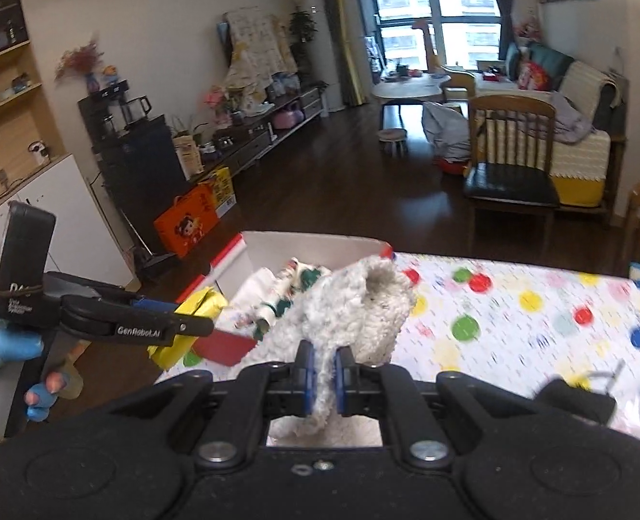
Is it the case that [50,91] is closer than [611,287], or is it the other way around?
[611,287]

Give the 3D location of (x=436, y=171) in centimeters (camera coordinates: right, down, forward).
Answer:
(88.0, -67.5, 256.4)

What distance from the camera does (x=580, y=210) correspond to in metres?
1.563

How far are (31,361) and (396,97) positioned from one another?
10.427 feet

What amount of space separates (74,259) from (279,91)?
9.334 ft

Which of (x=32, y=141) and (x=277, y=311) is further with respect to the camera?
(x=32, y=141)

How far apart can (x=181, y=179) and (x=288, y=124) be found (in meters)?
1.663

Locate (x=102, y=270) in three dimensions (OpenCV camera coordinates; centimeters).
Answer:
(-126.3, 5.4, 181.3)

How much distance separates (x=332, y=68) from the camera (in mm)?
4225

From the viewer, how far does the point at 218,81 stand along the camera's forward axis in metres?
2.949

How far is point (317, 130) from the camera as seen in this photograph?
3966 millimetres

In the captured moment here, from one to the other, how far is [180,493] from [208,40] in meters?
3.541

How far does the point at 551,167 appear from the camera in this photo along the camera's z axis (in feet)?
4.870

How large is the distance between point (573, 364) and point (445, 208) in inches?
72.93

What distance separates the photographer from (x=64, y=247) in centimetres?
156.9

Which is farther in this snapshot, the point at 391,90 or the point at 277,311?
the point at 391,90

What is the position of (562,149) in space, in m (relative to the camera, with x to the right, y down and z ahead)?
(1.187, -0.548, 1.414)

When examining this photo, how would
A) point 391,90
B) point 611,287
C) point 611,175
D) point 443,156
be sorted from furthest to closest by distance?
point 391,90, point 443,156, point 611,175, point 611,287

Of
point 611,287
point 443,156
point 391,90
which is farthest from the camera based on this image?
point 391,90

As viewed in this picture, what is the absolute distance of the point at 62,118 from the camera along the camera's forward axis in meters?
1.705

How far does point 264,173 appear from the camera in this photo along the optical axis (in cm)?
314.6

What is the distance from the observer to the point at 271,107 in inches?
130.82

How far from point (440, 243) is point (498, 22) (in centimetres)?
370.1
